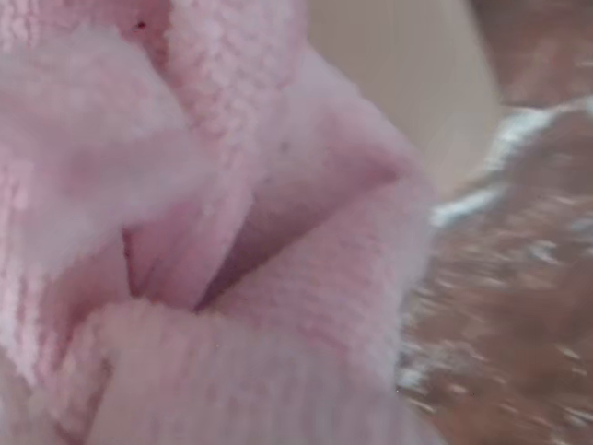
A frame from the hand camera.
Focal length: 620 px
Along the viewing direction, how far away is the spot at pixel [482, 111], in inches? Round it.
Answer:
About 5 in.
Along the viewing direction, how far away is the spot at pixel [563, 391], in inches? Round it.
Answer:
About 7 in.
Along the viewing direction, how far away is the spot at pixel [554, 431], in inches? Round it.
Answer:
About 8 in.
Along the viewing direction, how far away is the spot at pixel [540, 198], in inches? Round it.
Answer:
About 6 in.
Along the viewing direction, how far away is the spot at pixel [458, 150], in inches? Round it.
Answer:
About 6 in.
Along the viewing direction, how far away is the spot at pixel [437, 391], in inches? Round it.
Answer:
About 7 in.
